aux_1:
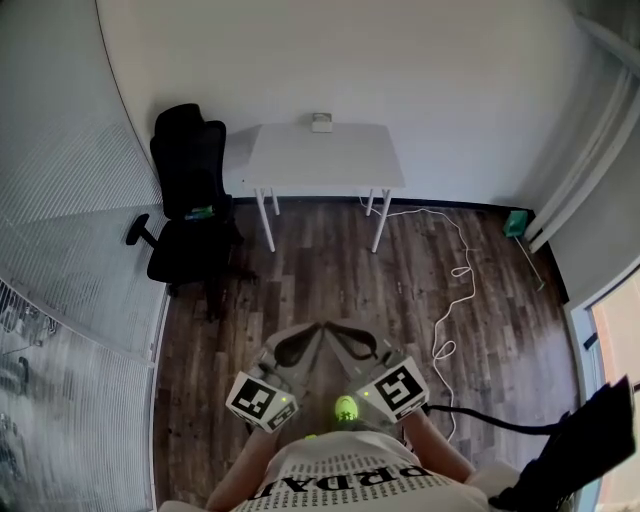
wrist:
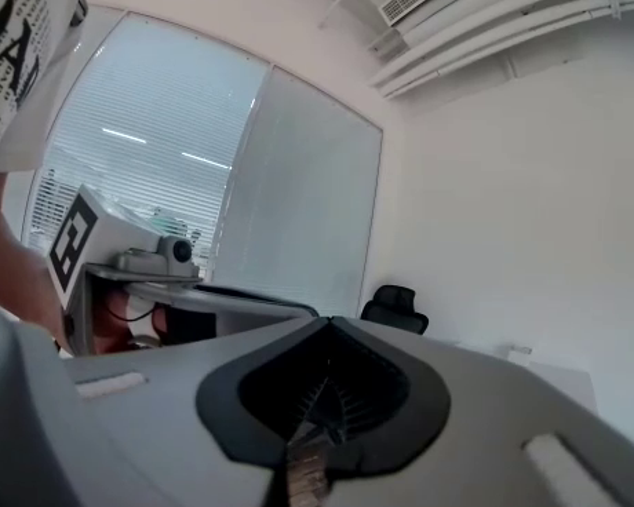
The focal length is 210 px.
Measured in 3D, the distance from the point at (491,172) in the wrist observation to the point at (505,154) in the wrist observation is 6.1 inches.
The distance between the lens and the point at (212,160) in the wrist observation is 39.2 inches.
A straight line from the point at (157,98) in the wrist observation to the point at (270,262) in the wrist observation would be 44.9 inches long.
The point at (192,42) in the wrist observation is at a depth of 30.0 inches.
